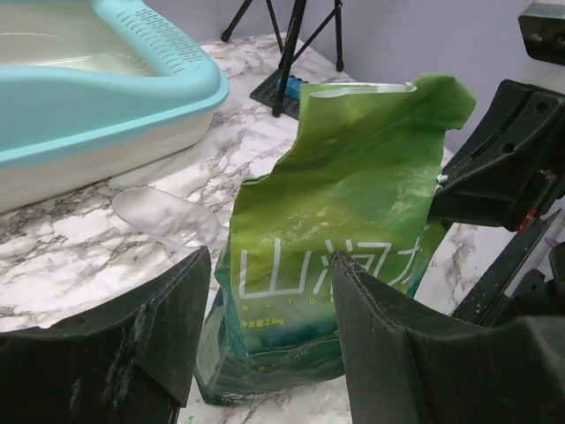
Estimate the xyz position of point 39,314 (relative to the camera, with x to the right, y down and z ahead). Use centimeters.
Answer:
(-24.0, 9.5, 33.3)

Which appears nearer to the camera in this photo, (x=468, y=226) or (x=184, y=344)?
(x=184, y=344)

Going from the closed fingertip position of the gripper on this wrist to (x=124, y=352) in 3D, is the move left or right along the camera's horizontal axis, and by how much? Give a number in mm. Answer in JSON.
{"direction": "left", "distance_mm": 27}

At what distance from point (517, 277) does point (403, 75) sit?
480mm

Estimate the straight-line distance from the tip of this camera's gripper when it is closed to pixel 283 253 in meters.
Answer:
0.020

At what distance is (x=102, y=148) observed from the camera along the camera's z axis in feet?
1.277

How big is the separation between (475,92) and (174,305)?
0.754 meters

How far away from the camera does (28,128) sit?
1.076 feet

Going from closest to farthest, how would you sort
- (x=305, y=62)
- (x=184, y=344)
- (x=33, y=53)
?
(x=184, y=344) < (x=33, y=53) < (x=305, y=62)

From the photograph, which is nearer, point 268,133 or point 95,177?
point 95,177

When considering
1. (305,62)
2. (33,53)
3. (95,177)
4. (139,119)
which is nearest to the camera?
(139,119)

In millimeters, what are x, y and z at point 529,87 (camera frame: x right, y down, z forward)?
(179, -94, 250)

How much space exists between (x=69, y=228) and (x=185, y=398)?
14.19 inches

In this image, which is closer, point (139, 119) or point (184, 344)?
point (184, 344)

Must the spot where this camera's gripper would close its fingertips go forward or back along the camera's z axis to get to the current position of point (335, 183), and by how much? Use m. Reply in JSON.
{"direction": "forward", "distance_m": 0.026}

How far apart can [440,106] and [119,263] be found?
0.356 m

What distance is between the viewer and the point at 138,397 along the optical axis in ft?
0.255

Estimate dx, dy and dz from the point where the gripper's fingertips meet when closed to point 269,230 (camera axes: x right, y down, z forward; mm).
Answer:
(-1, -12, 18)

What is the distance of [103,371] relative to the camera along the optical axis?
63 millimetres

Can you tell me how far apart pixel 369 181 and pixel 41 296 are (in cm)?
34.7

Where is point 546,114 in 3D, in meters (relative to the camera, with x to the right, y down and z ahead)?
(0.178, -0.069, 0.232)

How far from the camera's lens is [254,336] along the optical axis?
19.0 cm

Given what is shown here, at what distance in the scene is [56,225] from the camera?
1.298 ft

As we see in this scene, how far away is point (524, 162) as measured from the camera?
0.808 ft

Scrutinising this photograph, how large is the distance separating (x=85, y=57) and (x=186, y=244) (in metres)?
0.419

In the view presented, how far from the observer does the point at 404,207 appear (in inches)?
7.36

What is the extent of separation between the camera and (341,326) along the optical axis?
128mm
